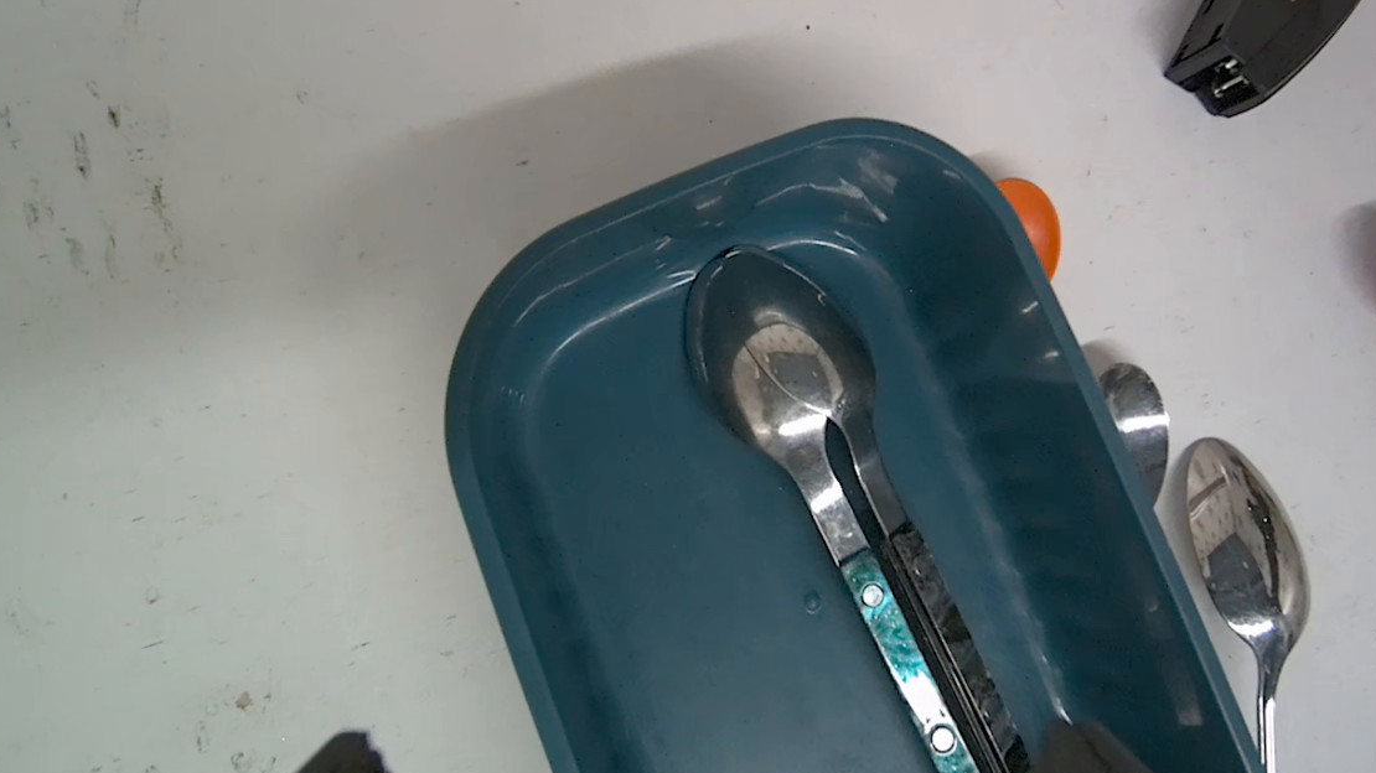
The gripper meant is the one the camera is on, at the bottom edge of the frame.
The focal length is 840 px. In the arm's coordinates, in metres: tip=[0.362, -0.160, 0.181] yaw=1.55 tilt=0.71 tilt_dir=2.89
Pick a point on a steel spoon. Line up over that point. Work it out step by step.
Steel spoon: pixel (782, 377)
Where the gripper would land: (619, 593)
Offset right in the image ≈ 0.048 m
Offset up in the image ≈ 0.061 m
Image right, in the arm's axes = (cos(yaw), sin(yaw)) = (cos(1.55), sin(1.55)) = (0.021, 1.000)
Image up, in the arm's axes = (-sin(yaw), cos(yaw)) = (-1.000, 0.021)
Move = offset right × image right + offset up × image up = 0.048 × (0.021, 1.000) + 0.061 × (-1.000, 0.021) = (-0.060, 0.049) m
Target = tip + move = (0.362, -0.160) + (-0.060, 0.049) = (0.302, -0.111) m
Distance to move = √((-0.060)² + 0.049²) = 0.077 m
Lined up already (within 0.02 m)? 0.077 ≥ 0.02, so no
